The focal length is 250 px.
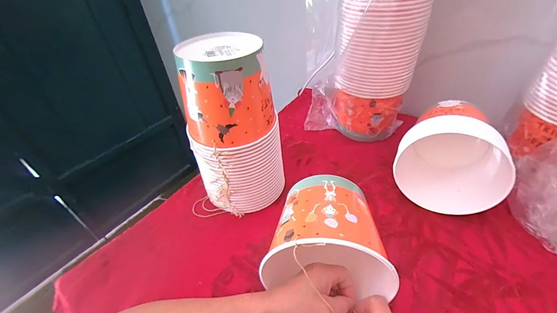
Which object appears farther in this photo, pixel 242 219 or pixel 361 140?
pixel 361 140

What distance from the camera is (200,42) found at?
0.395 metres

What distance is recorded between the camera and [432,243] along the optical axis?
16.68 inches

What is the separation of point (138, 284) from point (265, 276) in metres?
0.229

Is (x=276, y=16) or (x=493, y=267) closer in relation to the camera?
(x=493, y=267)

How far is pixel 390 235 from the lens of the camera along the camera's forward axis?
43.7 cm

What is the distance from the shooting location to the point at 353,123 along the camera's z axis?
2.083 ft

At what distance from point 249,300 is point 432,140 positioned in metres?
0.470

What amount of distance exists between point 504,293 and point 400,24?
1.494ft

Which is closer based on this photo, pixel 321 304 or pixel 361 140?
pixel 321 304

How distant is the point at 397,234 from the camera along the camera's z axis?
439mm

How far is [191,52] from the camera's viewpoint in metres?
0.370

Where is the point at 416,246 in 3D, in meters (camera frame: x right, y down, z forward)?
(0.231, 0.151, 0.421)

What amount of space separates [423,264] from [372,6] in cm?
43.9

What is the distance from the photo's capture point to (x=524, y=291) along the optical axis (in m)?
0.355

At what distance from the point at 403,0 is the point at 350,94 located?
0.195m

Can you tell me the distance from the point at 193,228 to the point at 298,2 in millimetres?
827

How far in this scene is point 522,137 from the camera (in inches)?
19.97

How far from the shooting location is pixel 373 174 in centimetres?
54.3

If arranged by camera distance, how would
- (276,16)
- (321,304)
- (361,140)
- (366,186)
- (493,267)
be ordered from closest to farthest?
(321,304), (493,267), (366,186), (361,140), (276,16)

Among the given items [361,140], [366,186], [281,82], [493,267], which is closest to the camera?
[493,267]

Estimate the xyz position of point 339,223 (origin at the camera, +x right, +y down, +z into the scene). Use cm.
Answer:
(7.2, 7.9, 29.7)

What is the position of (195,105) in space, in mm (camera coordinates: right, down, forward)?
(-128, -78, 388)
